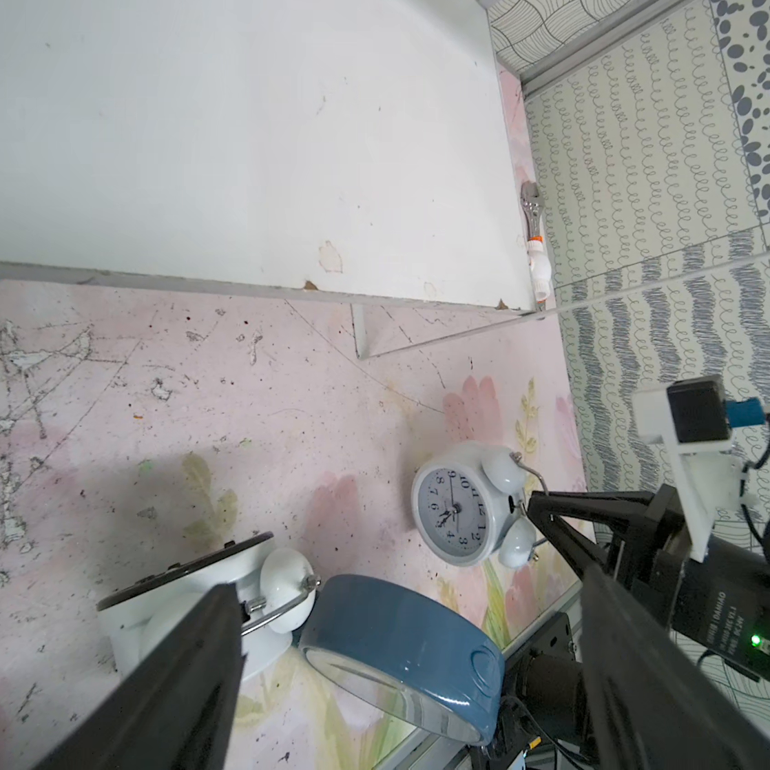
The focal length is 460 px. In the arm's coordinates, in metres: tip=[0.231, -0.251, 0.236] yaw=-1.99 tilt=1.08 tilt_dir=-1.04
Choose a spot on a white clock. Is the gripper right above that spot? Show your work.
White clock: pixel (471, 518)
Going straight down, the gripper lands at: (95, 555)
Error right in the image ≈ 0.231 m
Error up in the image ≈ 0.015 m
Image right, in the arm's axes = (cos(yaw), sin(yaw)) = (cos(-1.99), sin(-1.99)) = (-0.407, -0.913)
Image up, in the arm's axes = (-sin(yaw), cos(yaw)) = (0.913, -0.407)
Move = error right * image right + error up * image up = 0.231 * (-0.407, -0.913) + 0.015 * (0.913, -0.407) = (-0.080, -0.217) m
New position = tip + move = (0.231, -0.251) + (-0.080, -0.217) = (0.151, -0.468) m
Distance to move = sqrt((-0.080)^2 + (-0.217)^2) = 0.231 m
Lined up (within 0.02 m)? 0.231 >= 0.02, so no
